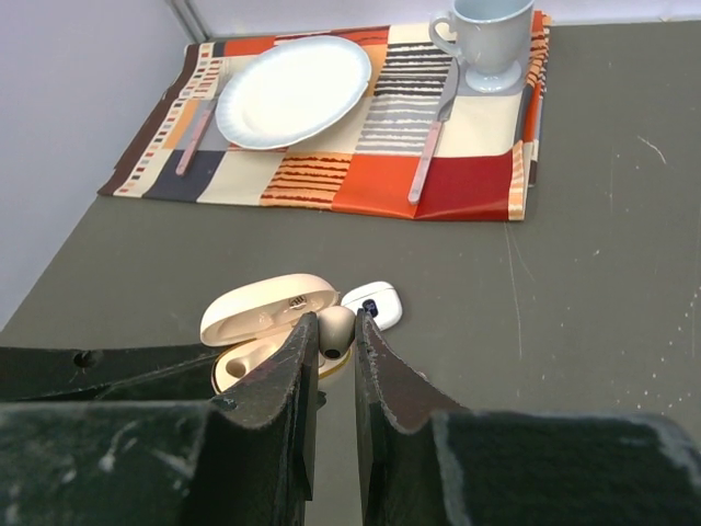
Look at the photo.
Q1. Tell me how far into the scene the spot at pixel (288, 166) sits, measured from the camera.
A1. 52.6cm

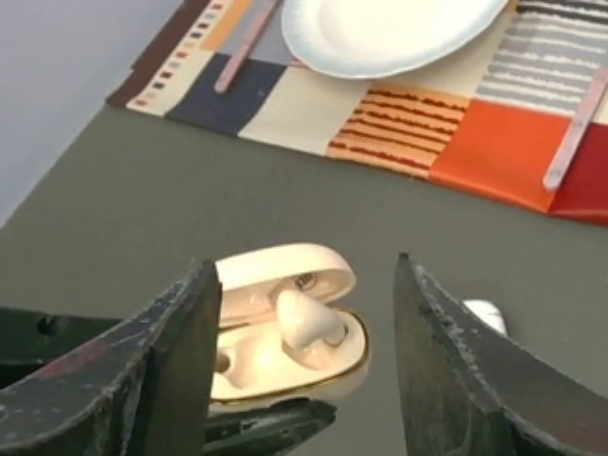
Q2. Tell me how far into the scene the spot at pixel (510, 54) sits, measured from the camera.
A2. 58.3cm

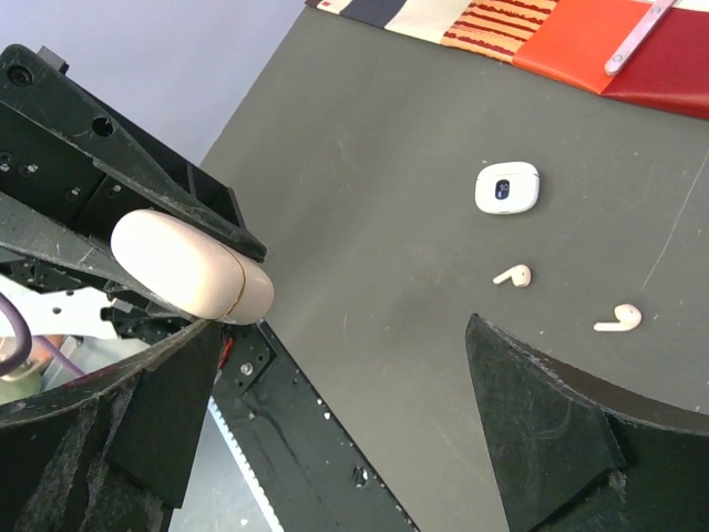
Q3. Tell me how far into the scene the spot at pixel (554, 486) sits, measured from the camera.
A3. 8.7cm

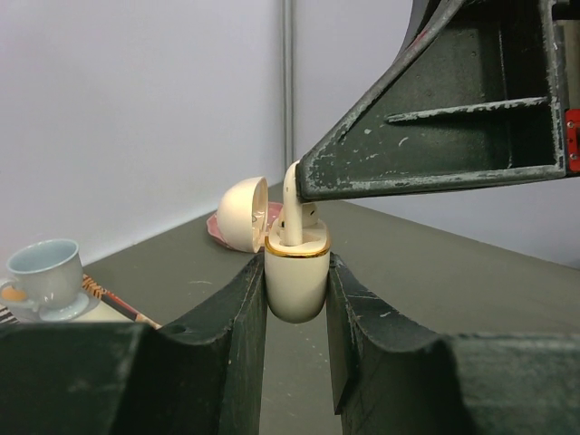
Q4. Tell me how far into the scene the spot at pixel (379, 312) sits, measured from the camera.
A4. 8.8cm

